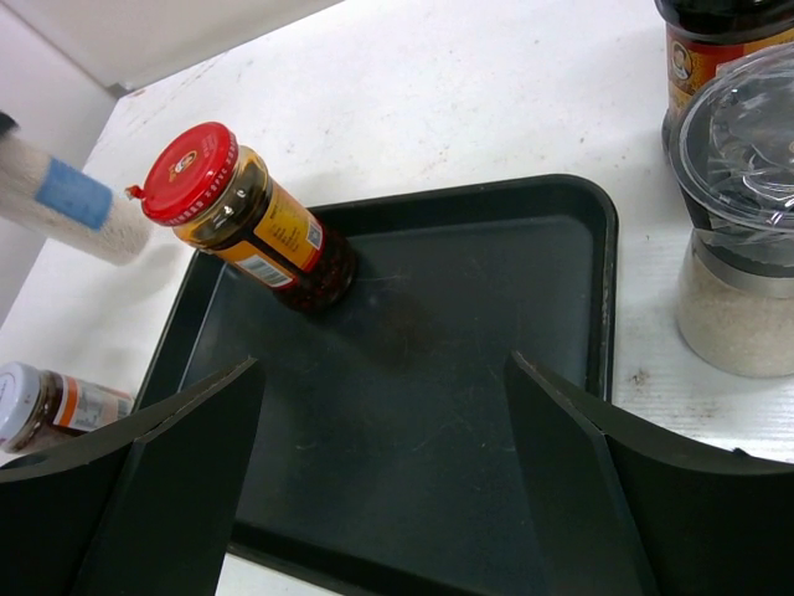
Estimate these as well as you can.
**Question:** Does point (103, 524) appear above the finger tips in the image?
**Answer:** no

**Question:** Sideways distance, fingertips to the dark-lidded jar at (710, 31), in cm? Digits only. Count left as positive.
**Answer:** -12.5

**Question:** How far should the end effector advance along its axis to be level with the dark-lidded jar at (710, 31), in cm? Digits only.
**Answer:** 11.6

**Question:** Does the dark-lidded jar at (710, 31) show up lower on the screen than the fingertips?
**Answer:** no

